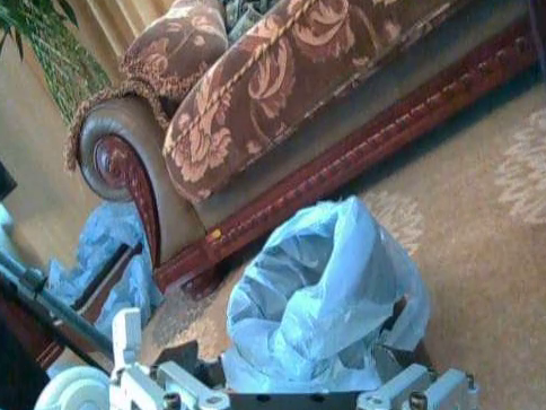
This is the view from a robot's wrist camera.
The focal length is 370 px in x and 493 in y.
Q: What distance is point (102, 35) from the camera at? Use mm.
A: 2619 millimetres
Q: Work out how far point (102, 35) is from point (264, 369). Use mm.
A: 2722 millimetres
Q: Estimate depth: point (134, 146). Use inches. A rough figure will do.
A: 45 inches
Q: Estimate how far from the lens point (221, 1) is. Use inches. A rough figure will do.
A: 63 inches
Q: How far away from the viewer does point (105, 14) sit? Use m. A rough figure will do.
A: 2.61 metres
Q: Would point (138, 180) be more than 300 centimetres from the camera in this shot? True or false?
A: False
